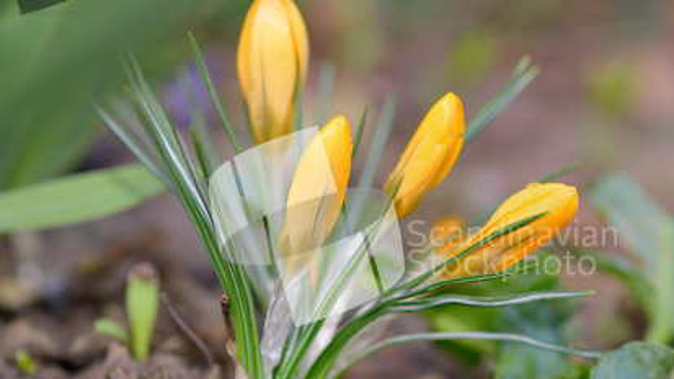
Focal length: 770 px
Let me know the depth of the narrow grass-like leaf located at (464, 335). Estimated at 6.7in.
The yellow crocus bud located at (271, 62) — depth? I'd say 6.7in.
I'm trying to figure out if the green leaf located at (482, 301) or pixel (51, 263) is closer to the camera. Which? Looks like the green leaf located at (482, 301).
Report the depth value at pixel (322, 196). 5.8in from the camera.
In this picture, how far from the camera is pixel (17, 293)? I'd say 8.9in.
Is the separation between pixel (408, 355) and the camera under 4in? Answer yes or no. No
